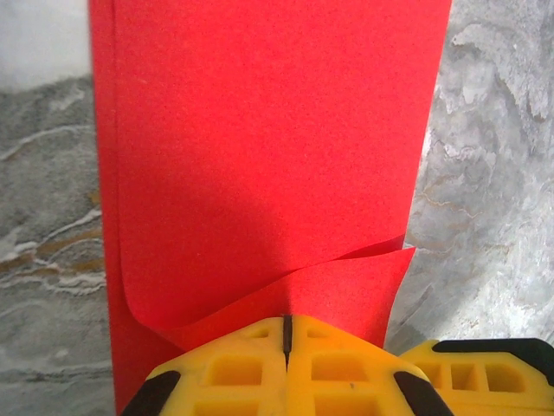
Of point [280, 284] and point [101, 332], the lower depth value goes to point [101, 332].
Out of point [340, 102] and point [116, 24], the one further from the camera is point [340, 102].
From where the picture was taken, the paper at [260, 173] is about 7.4 cm away.
Of point [163, 171] and point [356, 52], the one farther from the camera is point [356, 52].
The distance from point [163, 171] to the paper at [260, 173] is 2.2 cm.
In the real scene, point [280, 284] and point [101, 332] are separated by 4.2 cm, point to point.
As the crow flies, point [192, 210] to point [116, 24] is 3.3 cm.
